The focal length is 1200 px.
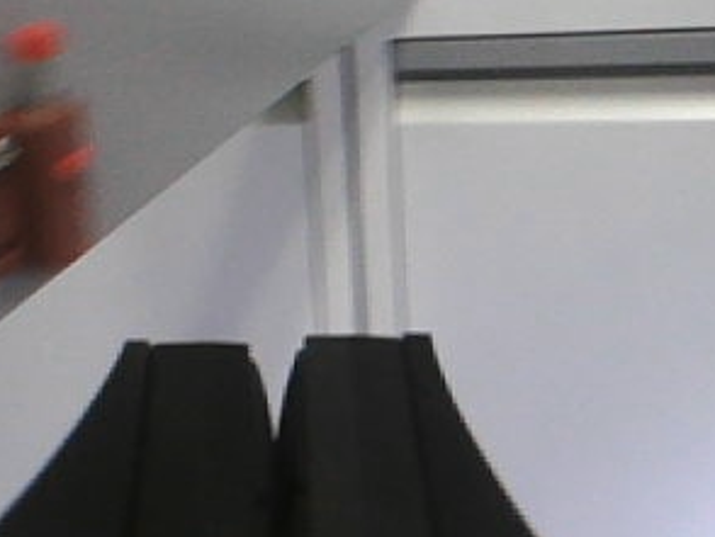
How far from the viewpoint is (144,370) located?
11.1cm

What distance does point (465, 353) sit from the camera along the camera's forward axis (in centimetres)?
68.3

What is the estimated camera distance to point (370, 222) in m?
0.66

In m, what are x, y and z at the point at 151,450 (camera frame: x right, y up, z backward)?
(-0.017, -0.015, -0.099)

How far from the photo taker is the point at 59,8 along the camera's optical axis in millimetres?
270

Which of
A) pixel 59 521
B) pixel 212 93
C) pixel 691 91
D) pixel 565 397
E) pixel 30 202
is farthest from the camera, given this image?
pixel 565 397

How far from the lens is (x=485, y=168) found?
2.101 feet

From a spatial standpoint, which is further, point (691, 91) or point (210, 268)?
point (210, 268)

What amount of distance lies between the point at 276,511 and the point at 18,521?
0.02 m

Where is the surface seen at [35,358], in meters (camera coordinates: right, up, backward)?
(-0.196, -0.055, -0.733)

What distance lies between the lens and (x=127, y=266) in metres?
0.70

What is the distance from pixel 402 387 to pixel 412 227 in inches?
21.78

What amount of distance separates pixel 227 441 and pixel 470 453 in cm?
2.0

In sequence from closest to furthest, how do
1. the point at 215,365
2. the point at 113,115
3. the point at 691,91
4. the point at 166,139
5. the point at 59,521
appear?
the point at 59,521 < the point at 215,365 < the point at 113,115 < the point at 166,139 < the point at 691,91

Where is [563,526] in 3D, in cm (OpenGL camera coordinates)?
(11.5, -14.3, -71.4)

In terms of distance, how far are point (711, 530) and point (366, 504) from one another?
0.65m

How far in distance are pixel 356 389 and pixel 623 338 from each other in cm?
57.6

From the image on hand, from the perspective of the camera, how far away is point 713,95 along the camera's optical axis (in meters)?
0.61

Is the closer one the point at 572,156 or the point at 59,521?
the point at 59,521

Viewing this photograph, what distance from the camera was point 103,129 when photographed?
0.29 metres

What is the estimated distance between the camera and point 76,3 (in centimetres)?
27.7

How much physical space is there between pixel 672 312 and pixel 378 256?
0.16 metres

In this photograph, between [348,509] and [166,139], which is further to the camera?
[166,139]
